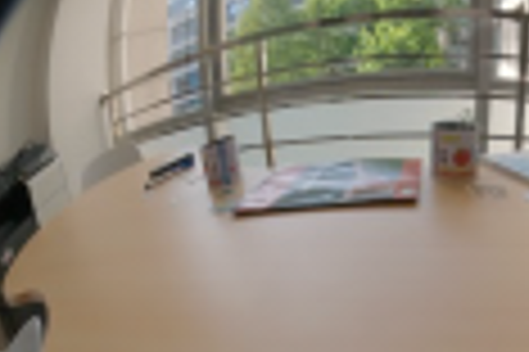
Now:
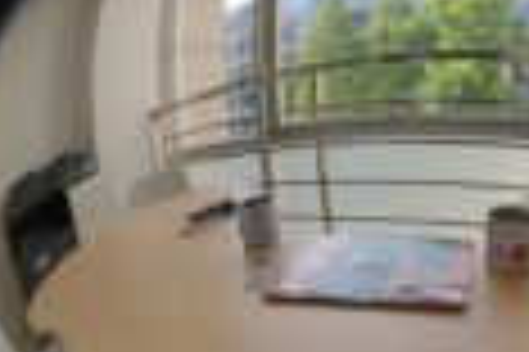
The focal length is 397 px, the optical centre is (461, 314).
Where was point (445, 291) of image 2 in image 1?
[398, 189]
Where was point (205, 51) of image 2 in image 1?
[148, 36]
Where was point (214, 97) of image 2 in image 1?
[160, 75]
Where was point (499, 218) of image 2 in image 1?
[442, 129]
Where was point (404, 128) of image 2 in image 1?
[345, 87]
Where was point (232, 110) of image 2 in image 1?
[176, 88]
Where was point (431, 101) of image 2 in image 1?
[370, 63]
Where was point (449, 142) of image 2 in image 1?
[389, 96]
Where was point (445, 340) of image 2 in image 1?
[401, 223]
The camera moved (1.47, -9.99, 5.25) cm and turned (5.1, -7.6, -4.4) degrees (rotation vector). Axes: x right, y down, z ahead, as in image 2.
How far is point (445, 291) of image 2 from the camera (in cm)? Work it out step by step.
Same point in image 1: (398, 189)
Lens distortion: too large to triangulate
Depth by eye ≈ 50.6 cm
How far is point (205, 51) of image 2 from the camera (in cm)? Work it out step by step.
Same point in image 1: (148, 36)
Lens distortion: too large to triangulate
Depth by eye ≈ 168.8 cm
